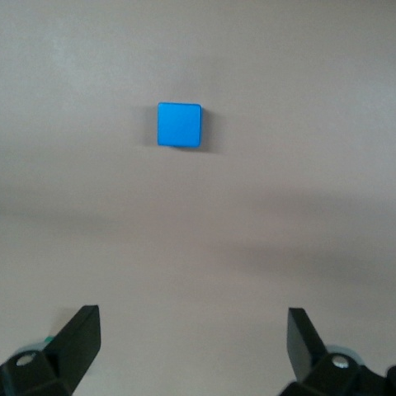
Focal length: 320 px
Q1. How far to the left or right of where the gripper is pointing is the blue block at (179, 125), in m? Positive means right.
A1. -0.033

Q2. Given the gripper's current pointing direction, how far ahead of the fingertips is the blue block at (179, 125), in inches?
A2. 8.9

